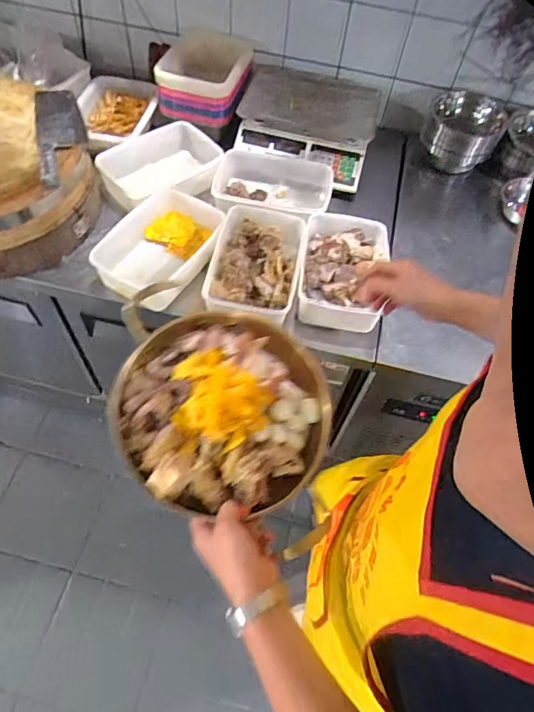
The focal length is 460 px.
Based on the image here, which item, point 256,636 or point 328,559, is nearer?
point 256,636

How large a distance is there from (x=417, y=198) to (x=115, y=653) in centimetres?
147.6

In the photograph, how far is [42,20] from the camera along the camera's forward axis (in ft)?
4.052

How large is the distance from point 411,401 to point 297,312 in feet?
1.190

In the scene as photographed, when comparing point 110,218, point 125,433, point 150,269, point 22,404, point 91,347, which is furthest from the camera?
point 22,404

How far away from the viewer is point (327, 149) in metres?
1.123

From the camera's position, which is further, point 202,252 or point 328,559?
point 202,252

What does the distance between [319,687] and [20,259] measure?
898mm

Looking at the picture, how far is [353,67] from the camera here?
1.278m

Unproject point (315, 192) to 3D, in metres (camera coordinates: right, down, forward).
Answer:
(0.114, -0.388, 1.104)

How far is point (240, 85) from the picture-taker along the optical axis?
3.602ft

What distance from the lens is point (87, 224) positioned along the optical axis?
974 mm

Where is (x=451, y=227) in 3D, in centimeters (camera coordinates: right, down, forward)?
(49.4, -34.4, 124.4)

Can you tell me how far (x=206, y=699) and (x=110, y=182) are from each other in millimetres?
1328

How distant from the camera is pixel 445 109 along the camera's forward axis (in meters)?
1.177

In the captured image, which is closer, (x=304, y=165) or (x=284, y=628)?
(x=284, y=628)

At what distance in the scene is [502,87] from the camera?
1165mm

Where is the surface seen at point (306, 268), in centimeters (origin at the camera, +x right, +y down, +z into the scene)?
(8.3, -18.2, 96.3)

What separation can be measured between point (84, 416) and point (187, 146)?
3.139ft

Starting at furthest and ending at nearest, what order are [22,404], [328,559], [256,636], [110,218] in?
1. [22,404]
2. [110,218]
3. [328,559]
4. [256,636]

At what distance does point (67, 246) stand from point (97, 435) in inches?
29.96

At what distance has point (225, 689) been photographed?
4.025 feet

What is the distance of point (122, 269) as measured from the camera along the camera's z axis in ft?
2.960
